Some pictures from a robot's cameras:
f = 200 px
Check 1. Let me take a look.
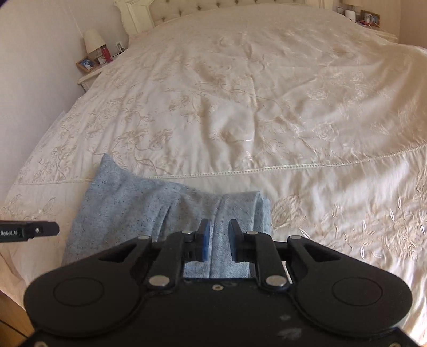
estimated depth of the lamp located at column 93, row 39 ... 132.1 cm
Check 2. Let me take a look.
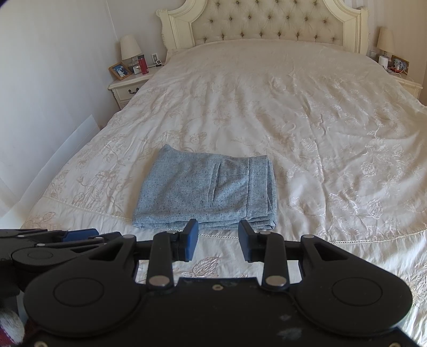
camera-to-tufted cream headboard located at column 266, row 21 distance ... 127.1 cm
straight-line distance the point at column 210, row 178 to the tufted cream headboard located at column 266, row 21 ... 161.0 cm
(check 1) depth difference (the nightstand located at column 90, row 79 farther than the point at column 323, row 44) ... 89.9 cm
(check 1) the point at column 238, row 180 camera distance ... 29.9 cm
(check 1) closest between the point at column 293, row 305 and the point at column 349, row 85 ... The point at column 293, row 305
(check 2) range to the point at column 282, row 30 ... 129.9 cm
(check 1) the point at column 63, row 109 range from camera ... 135.1 cm
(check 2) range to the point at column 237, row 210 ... 38.3 cm
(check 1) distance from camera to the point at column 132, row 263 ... 6.4 cm
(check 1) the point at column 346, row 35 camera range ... 62.4 cm
